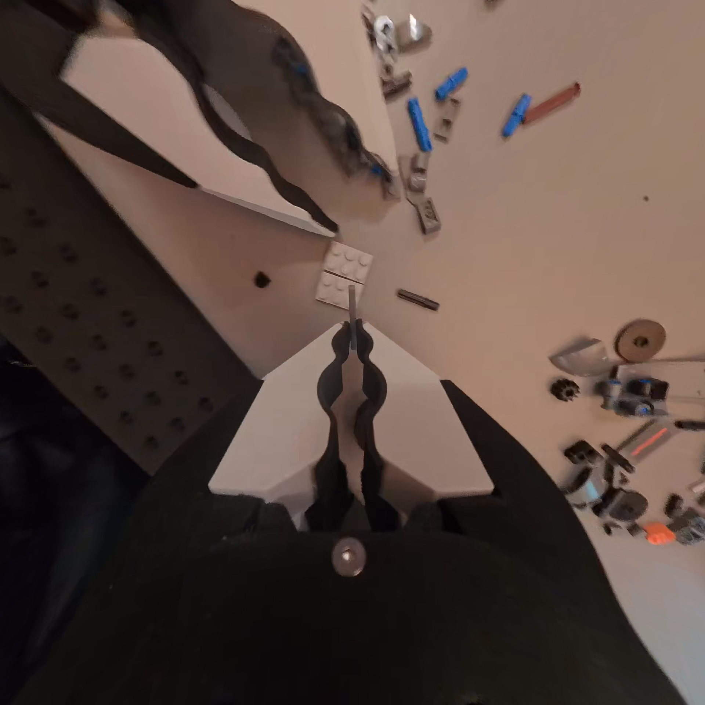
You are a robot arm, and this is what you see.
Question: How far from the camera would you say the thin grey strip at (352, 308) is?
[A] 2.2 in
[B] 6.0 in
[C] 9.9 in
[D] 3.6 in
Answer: [B] 6.0 in

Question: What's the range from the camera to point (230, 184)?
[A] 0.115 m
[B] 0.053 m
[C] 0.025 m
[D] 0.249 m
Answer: [A] 0.115 m

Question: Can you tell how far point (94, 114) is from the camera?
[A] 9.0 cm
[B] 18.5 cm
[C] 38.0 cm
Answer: [A] 9.0 cm

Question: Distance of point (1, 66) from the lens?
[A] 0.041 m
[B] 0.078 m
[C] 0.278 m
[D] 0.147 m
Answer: [B] 0.078 m

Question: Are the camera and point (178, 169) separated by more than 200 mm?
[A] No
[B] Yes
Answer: [A] No

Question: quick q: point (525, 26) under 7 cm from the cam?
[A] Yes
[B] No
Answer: [B] No

